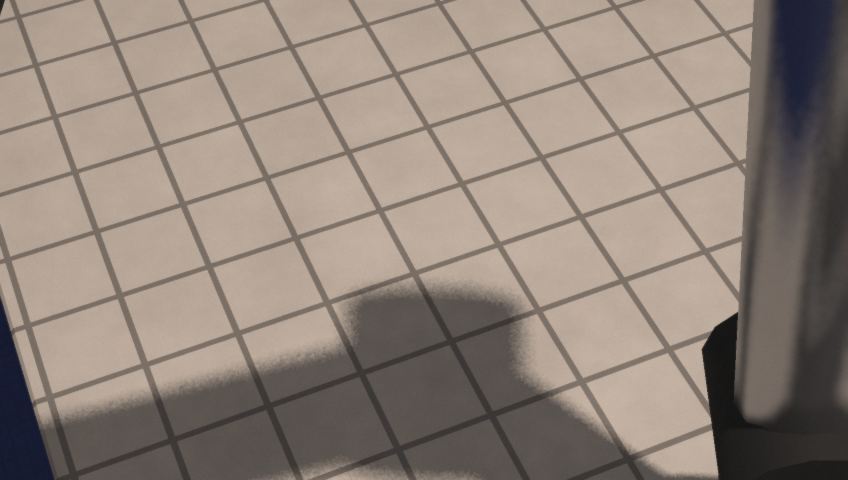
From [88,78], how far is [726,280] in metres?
0.416

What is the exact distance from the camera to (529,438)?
743 mm

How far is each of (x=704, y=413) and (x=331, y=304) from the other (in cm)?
20.8

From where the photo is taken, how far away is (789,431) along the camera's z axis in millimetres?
519

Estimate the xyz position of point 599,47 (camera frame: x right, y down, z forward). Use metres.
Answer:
(0.112, -0.123, 0.935)

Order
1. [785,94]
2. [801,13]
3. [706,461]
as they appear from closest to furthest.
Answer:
[801,13] → [785,94] → [706,461]

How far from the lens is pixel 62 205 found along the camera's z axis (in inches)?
33.76

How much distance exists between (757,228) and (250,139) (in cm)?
48.5

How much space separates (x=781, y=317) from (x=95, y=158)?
52.0 cm

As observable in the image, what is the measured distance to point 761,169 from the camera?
435 mm

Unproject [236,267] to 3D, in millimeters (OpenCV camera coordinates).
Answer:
(-105, 15, 823)

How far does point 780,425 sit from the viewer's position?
51.8 centimetres

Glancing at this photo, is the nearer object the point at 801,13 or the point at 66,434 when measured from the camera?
the point at 801,13

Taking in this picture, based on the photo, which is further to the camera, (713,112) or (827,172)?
(713,112)

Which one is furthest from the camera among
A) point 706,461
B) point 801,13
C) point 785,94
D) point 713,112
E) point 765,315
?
point 713,112

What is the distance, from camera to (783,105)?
1.339ft

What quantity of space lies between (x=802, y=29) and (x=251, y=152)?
538 mm

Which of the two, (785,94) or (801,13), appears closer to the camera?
(801,13)

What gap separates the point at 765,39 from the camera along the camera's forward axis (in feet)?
1.311

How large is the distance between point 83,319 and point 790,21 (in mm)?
513

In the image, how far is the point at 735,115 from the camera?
2.923 feet

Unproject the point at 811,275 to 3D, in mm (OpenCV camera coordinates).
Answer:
(119, 11, 452)

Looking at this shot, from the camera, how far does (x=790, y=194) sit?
430mm
